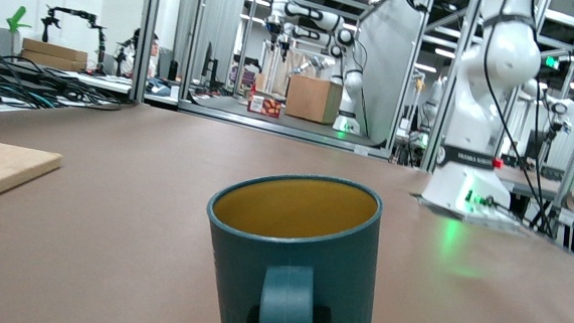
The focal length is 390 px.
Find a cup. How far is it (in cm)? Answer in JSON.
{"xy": [316, 222], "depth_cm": 19.6}
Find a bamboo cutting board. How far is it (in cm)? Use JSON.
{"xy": [14, 166], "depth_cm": 44.5}
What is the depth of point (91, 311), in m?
0.26
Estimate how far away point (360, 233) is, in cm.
14.3
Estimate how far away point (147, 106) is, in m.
1.47
